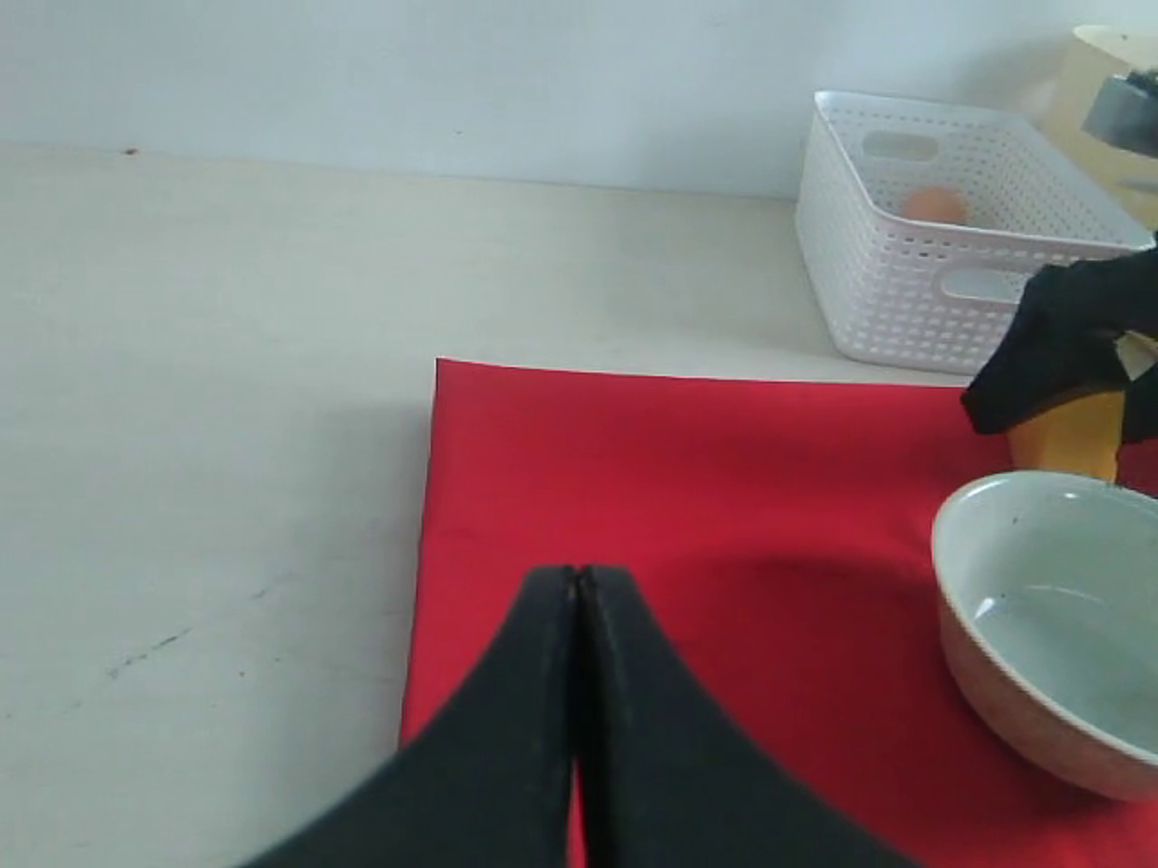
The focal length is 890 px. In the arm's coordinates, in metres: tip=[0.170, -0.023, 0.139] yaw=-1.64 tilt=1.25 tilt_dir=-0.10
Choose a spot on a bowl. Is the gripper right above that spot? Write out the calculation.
Bowl: pixel (1059, 624)
Where the gripper would land: below the image
Error right in the image ≈ 0.190 m
Error up in the image ≈ 0.128 m
Image right, in the arm's axes = (cos(yaw), sin(yaw)) = (cos(-1.64), sin(-1.64)) = (-0.069, -0.998)
Image up, in the arm's axes = (-sin(yaw), cos(yaw)) = (0.998, -0.069)
Move = error right · image right + error up · image up = 0.190 · (-0.069, -0.998) + 0.128 · (0.998, -0.069) = (0.115, -0.198) m
Goal = tip + move = (0.170, -0.023) + (0.115, -0.198) = (0.285, -0.221) m
Distance to move = √(0.115² + (-0.198)²) = 0.229 m
Lined up (within 0.02 m)? 0.229 ≥ 0.02, so no
